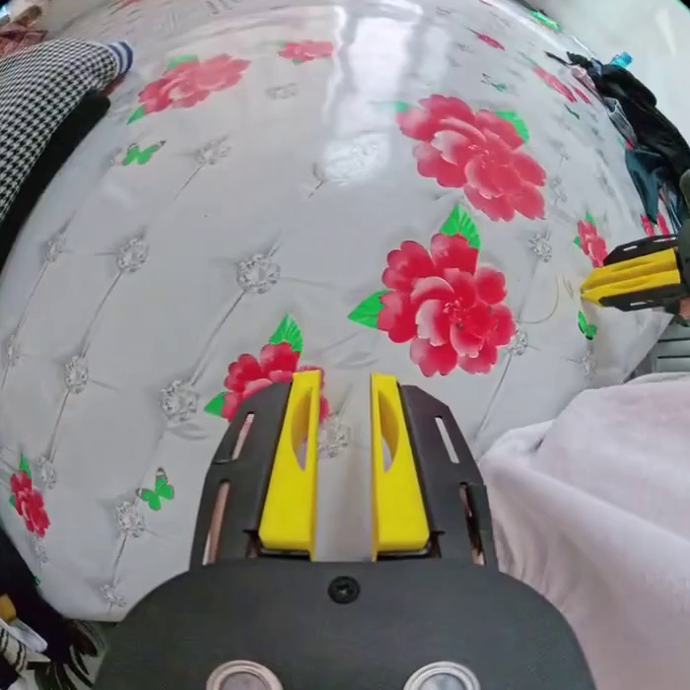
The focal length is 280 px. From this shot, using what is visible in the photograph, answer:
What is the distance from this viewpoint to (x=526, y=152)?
0.30m

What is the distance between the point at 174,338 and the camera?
21.8 cm

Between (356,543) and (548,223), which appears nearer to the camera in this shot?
(356,543)

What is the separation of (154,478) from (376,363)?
0.756ft

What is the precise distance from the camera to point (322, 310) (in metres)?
0.24

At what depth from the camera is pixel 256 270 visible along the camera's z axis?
0.766 ft

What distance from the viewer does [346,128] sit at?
26.4cm

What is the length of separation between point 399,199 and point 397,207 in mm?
11

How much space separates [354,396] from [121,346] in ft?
0.73

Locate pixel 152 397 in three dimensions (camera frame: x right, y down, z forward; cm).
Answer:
(-17.2, 4.3, 20.9)

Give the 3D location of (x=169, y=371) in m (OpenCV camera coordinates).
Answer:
(-0.154, 0.019, 0.214)

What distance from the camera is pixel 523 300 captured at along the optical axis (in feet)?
0.87

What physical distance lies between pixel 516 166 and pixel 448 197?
0.15m

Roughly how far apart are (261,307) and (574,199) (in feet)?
1.54

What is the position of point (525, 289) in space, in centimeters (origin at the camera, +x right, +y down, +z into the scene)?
(20.0, -6.6, 26.8)

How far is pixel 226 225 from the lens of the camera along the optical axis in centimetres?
23.4

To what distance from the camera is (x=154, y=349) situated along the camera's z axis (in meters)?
0.21

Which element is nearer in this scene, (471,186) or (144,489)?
(144,489)

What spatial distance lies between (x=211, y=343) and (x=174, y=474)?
0.12 meters

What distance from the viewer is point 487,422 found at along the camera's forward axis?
242 mm
